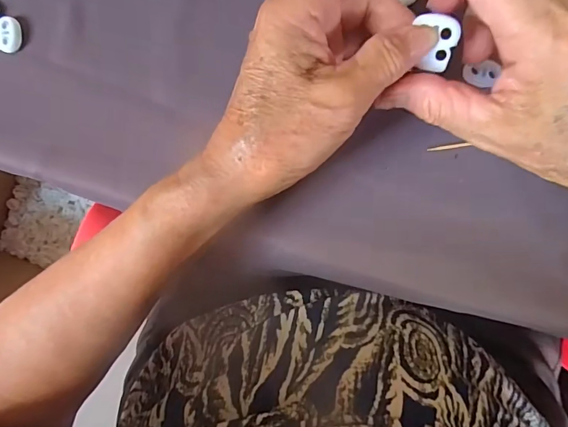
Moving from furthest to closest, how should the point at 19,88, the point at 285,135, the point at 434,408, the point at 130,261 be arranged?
1. the point at 19,88
2. the point at 434,408
3. the point at 130,261
4. the point at 285,135

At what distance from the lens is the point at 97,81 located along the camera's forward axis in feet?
0.90

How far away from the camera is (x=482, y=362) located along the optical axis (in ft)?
0.94

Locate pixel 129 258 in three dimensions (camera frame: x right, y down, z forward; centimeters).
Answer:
(-7.5, 2.2, 20.7)

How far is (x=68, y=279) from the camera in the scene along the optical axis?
21.7cm

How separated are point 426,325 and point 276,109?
19.1 cm

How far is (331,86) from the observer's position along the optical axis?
0.17m

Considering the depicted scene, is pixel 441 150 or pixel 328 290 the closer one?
pixel 441 150

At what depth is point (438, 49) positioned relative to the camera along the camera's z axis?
19.9 centimetres

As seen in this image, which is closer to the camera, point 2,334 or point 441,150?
point 2,334

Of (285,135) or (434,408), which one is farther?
(434,408)

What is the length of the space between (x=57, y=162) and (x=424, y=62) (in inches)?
9.09

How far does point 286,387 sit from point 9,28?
0.28 metres

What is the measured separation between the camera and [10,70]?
0.890ft

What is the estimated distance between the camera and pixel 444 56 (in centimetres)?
20.0

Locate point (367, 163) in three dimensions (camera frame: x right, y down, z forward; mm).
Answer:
(51, -31, 260)

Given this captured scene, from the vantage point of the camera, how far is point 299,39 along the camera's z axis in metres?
0.17

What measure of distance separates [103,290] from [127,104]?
12.5cm

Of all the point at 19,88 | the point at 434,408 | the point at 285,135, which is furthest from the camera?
the point at 19,88

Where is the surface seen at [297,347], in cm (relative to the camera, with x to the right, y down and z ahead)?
(0.8, 8.4, 26.9)

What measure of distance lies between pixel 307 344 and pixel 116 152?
0.17m

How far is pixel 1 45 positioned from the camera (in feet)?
0.88

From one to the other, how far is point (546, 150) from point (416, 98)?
0.196 feet
